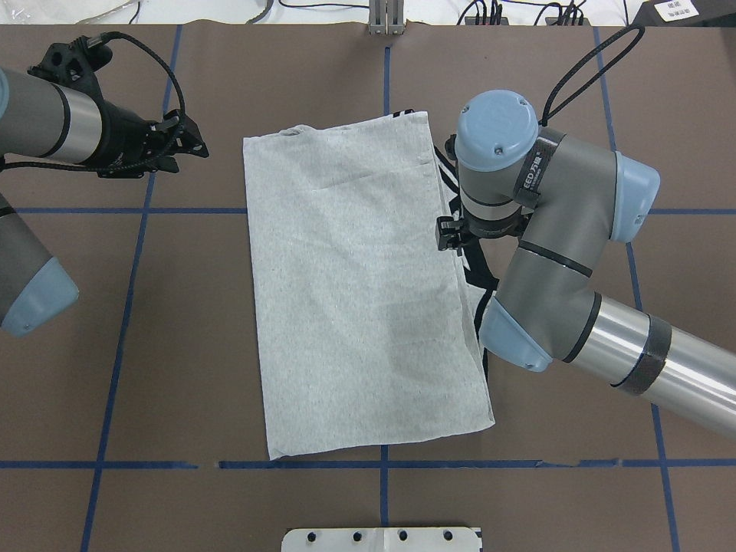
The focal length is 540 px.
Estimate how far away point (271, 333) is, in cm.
81.0
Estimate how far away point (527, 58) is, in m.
1.018
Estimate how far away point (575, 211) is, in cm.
49.0
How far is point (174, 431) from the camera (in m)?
0.767
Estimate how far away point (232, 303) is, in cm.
84.0
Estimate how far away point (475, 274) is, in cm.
85.3
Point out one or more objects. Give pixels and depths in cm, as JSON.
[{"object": "aluminium frame post", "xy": [385, 17], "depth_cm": 99.3}]
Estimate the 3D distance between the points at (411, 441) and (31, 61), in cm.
97.1
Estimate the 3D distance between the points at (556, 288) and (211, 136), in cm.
70.6
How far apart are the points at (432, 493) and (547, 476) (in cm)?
16.5
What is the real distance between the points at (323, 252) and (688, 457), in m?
0.620
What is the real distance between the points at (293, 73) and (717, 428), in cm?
86.8
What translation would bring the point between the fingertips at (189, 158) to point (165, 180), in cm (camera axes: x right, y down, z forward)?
-10.9, 0.0, 17.4
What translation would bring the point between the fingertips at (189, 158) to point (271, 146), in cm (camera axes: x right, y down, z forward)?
6.8, -6.2, 18.6
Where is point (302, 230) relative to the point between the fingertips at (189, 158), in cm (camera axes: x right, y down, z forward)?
13.0, 8.8, 14.1
